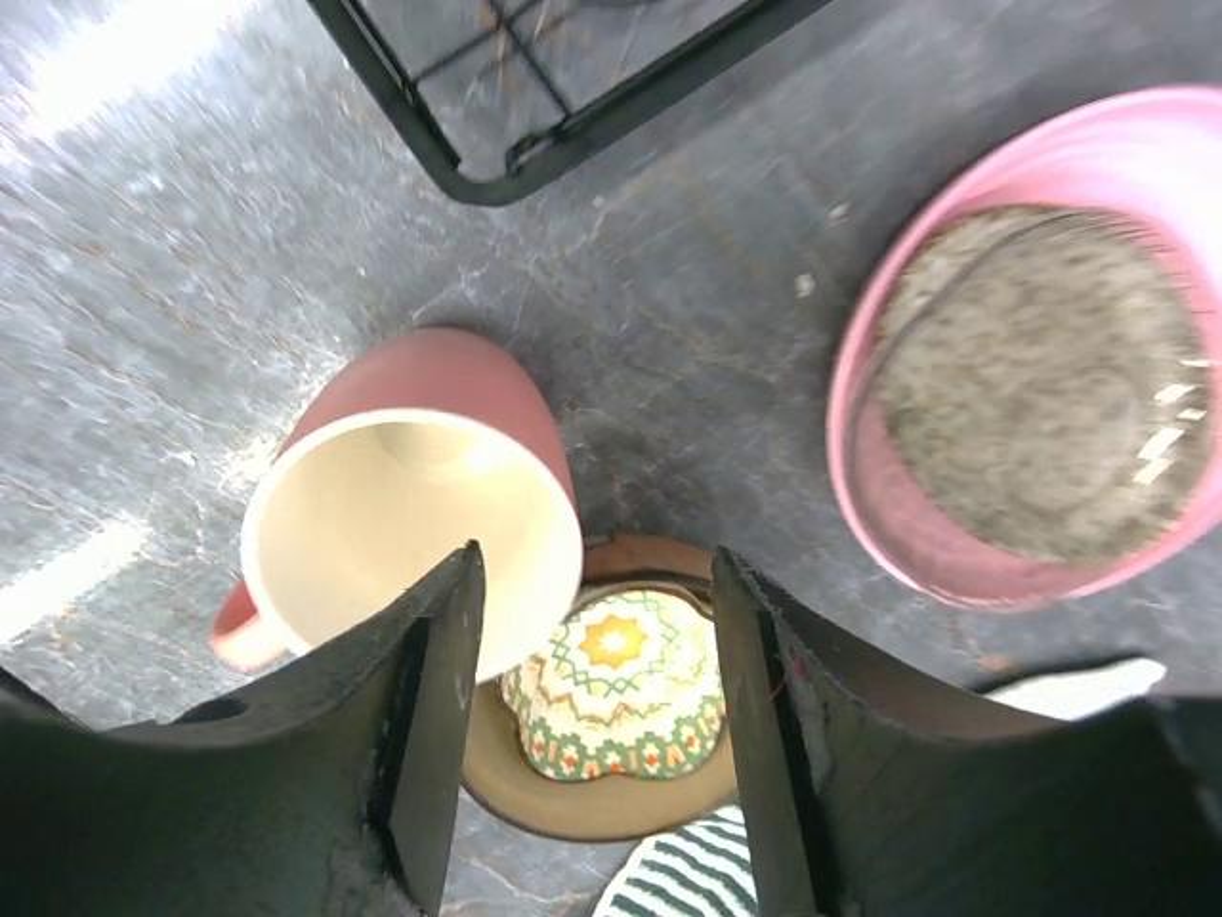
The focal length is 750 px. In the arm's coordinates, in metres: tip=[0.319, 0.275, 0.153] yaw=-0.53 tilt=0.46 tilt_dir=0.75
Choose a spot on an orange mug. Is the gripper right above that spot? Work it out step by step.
Orange mug: pixel (426, 449)
Where the gripper would land: (573, 468)
Offset right in the image ≈ -0.046 m
Offset up in the image ≈ -0.030 m (measured parallel to the ground, though from here the point appears above the landing spot)
Image right, in the arm's axes = (cos(yaw), sin(yaw)) = (cos(-0.53), sin(-0.53)) = (0.863, -0.506)
Image up, in the arm's axes = (-sin(yaw), cos(yaw)) = (0.506, 0.863)
Move = offset right * image right + offset up * image up = -0.046 * (0.863, -0.506) + (-0.030) * (0.506, 0.863) = (-0.055, -0.003) m
New position = tip + move = (0.319, 0.275) + (-0.055, -0.003) = (0.264, 0.272) m
Length of the move = sqrt((-0.055)^2 + (-0.003)^2) = 0.055 m
Lined up (within 0.02 m)? 0.055 >= 0.02, so no
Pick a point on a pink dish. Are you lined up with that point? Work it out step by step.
Pink dish: pixel (1138, 153)
Where the gripper would land: (573, 468)
Offset right in the image ≈ 0.202 m
Offset up in the image ≈ 0.071 m
Image right, in the arm's axes = (cos(yaw), sin(yaw)) = (cos(-0.53), sin(-0.53)) = (0.863, -0.506)
Image up, in the arm's axes = (-sin(yaw), cos(yaw)) = (0.506, 0.863)
Move = offset right * image right + offset up * image up = 0.202 * (0.863, -0.506) + 0.071 * (0.506, 0.863) = (0.210, -0.041) m
New position = tip + move = (0.319, 0.275) + (0.210, -0.041) = (0.529, 0.234) m
Length of the move = sqrt(0.210^2 + (-0.041)^2) = 0.214 m
Lined up (within 0.02 m)? 0.214 >= 0.02, so no
